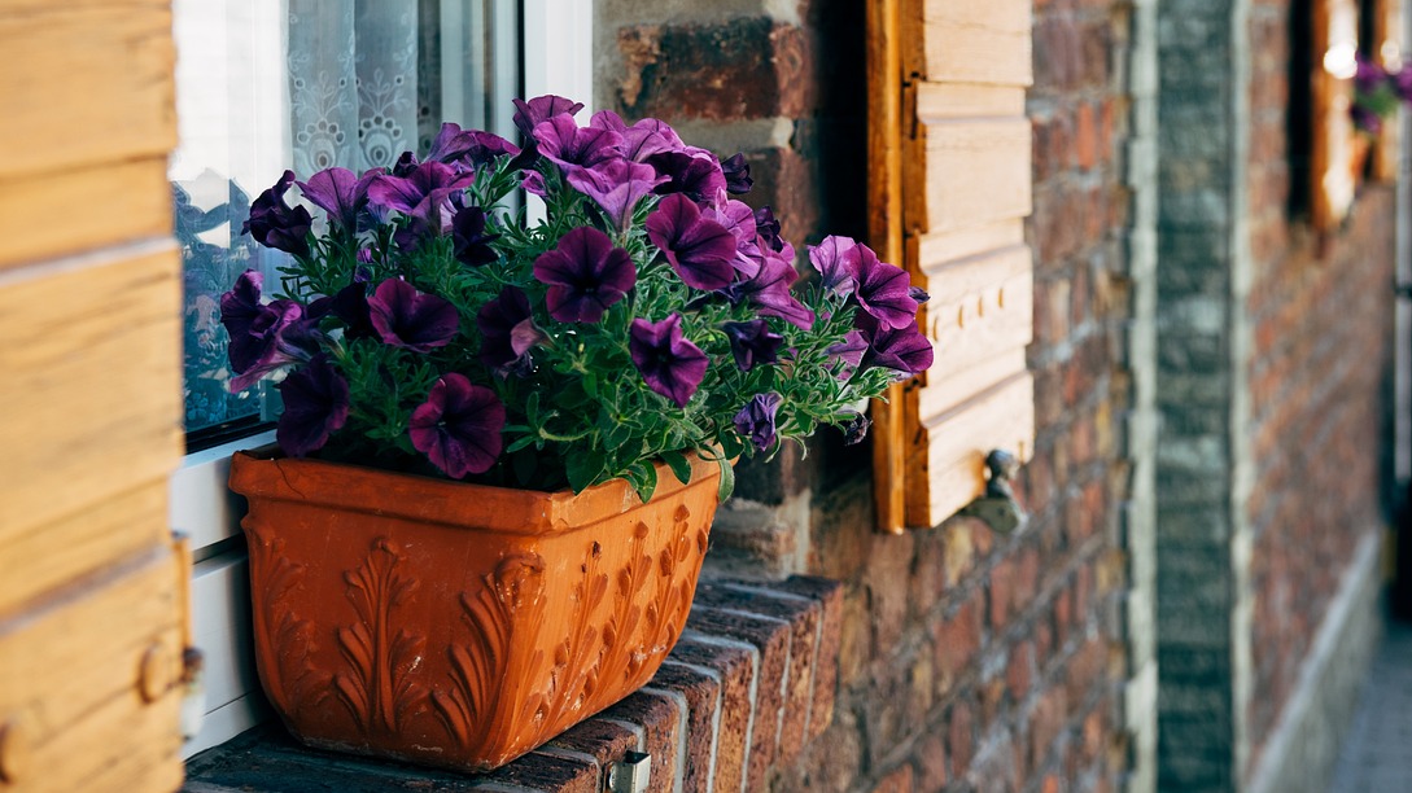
1. Work out whether the brick @ (716, 71) or the pot rim @ (446, 493) is the more distant one. Tell me briefly.
It would be the brick.
2. What's the camera's distance to the terracotta flower pot @ (460, 603)? Tell me briefly.
I'd say 1.7 m.
